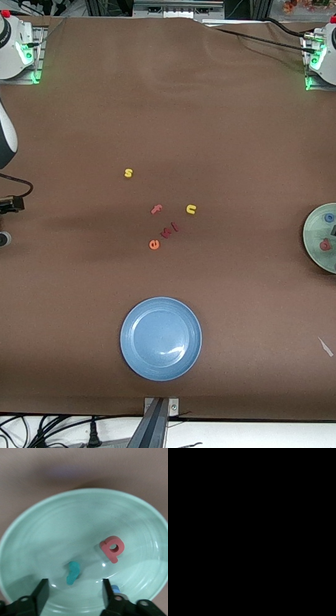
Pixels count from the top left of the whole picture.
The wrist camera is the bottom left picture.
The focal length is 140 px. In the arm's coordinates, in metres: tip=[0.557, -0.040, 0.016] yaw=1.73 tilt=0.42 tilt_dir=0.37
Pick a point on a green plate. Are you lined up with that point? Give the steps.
Green plate: at (23, 528)
Where the gripper would land: (75, 580)
Offset right in the picture ≈ -0.044 m
Offset up in the picture ≈ 0.077 m
Picture right, in the arm's axes = (cos(yaw), sin(yaw)) = (cos(1.73), sin(1.73)) = (-0.159, 0.987)
Picture up, in the arm's axes = (-sin(yaw), cos(yaw)) = (-0.987, -0.159)
Move = offset right * picture right + offset up * picture up = -0.044 * (-0.159, 0.987) + 0.077 * (-0.987, -0.159) = (-0.069, -0.056) m
New position = tip + move = (0.557, -0.040) + (-0.069, -0.056) = (0.488, -0.096) m
Length of the move = sqrt((-0.069)^2 + (-0.056)^2) = 0.089 m
Lined up (within 0.02 m)? 0.089 >= 0.02, so no
